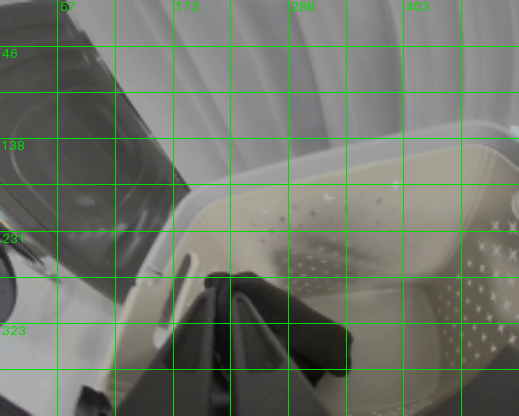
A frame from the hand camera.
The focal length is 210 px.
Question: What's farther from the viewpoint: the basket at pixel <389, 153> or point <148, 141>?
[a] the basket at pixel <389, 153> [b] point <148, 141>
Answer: [b]

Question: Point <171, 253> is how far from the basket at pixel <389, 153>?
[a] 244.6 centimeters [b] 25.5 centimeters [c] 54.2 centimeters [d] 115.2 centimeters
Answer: [b]

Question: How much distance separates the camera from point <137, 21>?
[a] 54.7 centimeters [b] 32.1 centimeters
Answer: [b]

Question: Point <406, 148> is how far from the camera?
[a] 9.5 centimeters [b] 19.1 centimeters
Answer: [b]

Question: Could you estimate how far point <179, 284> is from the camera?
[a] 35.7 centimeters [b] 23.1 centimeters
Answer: [b]

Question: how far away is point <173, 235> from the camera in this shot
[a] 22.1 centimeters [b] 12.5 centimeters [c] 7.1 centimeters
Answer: [a]

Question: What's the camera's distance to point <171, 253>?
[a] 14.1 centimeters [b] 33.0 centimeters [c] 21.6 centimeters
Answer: [c]

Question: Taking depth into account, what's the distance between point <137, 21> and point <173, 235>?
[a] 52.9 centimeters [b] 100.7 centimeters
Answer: [a]

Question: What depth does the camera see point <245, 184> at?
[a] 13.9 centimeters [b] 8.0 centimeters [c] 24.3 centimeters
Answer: [c]

